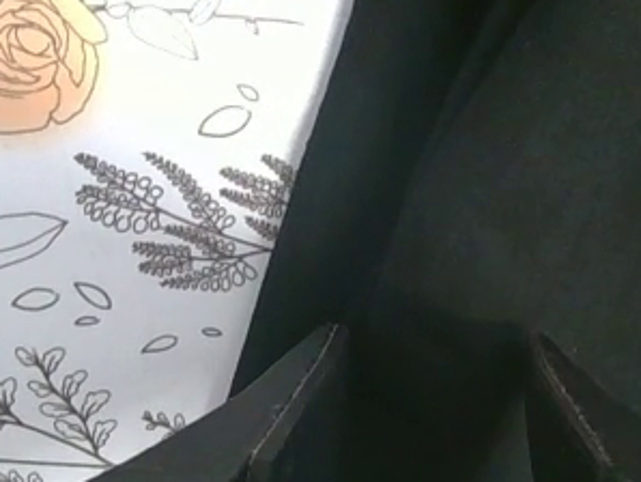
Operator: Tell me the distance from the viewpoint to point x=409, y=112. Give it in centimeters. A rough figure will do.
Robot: 15 centimeters
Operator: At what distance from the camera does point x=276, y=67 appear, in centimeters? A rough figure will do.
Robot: 14 centimeters
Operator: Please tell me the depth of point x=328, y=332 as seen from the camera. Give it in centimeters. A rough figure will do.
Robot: 15 centimeters
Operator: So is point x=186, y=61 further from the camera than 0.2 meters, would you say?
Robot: No
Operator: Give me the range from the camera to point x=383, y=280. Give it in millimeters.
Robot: 155 millimeters
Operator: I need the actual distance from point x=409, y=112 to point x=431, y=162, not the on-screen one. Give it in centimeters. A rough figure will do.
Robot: 1 centimeter
